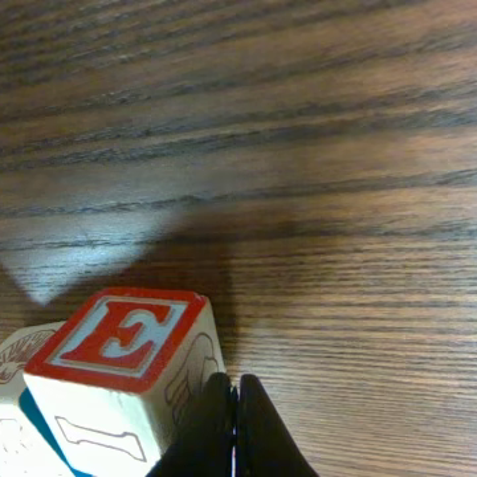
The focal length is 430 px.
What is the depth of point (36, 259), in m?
0.112
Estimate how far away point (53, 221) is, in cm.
10.3
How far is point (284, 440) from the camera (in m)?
0.064
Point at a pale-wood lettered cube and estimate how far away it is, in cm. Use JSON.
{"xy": [117, 372], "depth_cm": 7.8}
